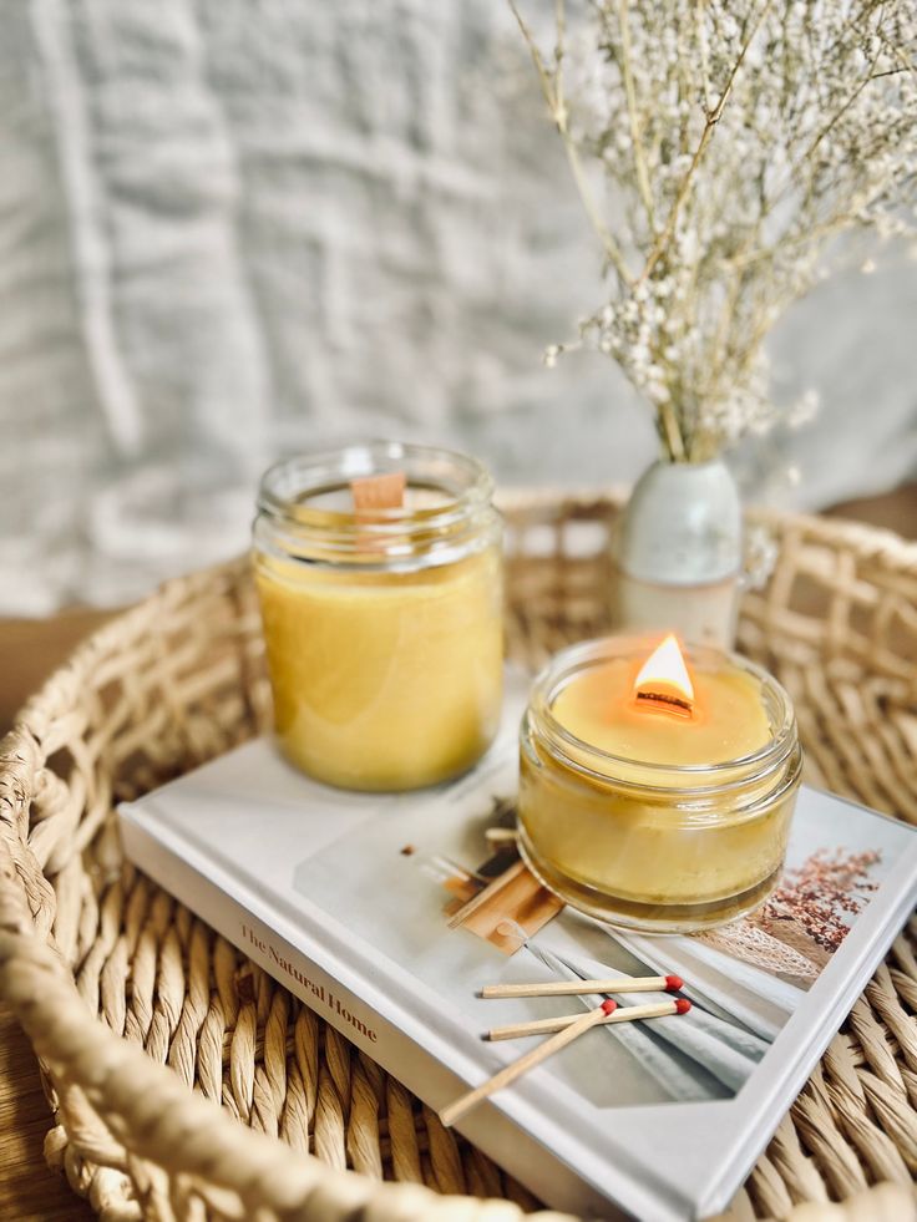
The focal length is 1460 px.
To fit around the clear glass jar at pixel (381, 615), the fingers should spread 68 mm.
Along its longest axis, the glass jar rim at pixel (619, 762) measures 70 mm.
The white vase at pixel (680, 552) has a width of 40 mm.
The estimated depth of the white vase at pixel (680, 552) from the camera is 461 mm.
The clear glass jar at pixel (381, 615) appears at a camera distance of 406 mm.
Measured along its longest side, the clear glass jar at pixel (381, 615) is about 99 mm.
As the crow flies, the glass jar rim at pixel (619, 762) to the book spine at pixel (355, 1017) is 91 mm.
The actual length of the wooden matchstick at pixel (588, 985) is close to 49 mm.
